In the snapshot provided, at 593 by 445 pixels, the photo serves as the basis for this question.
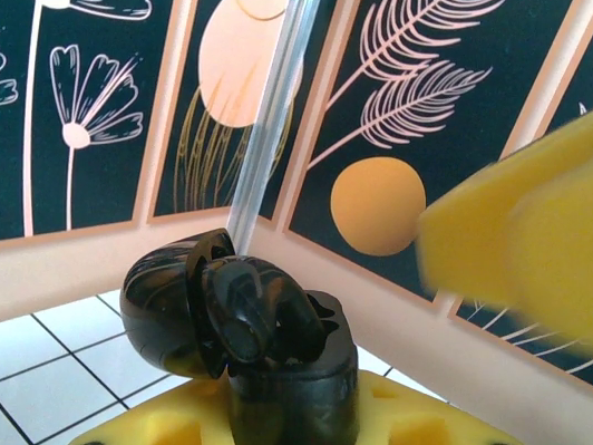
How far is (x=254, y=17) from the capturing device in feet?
2.42

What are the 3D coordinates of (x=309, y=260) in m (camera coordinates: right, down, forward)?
(0.025, 0.075, 0.874)

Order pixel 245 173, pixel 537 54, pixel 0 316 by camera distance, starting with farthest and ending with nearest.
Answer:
pixel 245 173 → pixel 537 54 → pixel 0 316

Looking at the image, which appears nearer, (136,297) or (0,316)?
(136,297)

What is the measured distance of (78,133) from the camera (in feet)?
1.82

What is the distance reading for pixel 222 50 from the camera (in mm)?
707

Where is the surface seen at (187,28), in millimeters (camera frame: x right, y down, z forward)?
(-156, -277, 632)

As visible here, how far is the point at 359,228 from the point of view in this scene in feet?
2.68

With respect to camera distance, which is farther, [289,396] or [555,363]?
[555,363]

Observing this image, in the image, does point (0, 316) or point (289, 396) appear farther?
point (0, 316)

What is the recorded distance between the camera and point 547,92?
0.64 meters

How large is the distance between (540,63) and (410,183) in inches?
9.90

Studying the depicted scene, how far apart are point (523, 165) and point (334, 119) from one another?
75.3cm

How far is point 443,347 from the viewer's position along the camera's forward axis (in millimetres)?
757

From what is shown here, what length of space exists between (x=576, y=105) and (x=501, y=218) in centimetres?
67.1

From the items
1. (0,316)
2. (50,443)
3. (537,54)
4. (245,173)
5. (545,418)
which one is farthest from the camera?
(245,173)

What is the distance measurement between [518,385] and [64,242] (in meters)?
0.72

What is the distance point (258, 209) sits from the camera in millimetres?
917

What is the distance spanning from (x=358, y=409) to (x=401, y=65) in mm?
742

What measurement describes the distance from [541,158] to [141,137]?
63.3 centimetres

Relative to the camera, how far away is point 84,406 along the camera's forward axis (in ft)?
1.55

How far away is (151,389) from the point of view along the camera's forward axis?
20.75 inches

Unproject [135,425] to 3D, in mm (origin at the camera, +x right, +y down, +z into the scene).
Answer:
(-26, 33, 70)
